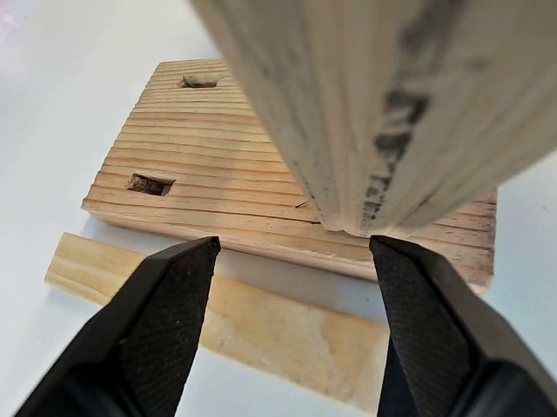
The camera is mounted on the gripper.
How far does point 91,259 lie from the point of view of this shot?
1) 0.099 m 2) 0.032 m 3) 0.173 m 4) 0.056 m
3) 0.173 m
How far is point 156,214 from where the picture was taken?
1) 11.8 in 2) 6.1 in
2) 6.1 in
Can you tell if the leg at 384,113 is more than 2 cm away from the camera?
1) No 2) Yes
2) Yes
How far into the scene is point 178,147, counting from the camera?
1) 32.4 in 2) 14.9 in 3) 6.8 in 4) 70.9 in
3) 6.8 in
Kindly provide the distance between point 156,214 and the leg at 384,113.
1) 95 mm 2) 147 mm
2) 147 mm
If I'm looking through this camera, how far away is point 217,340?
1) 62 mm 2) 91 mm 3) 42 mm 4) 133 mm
4) 133 mm
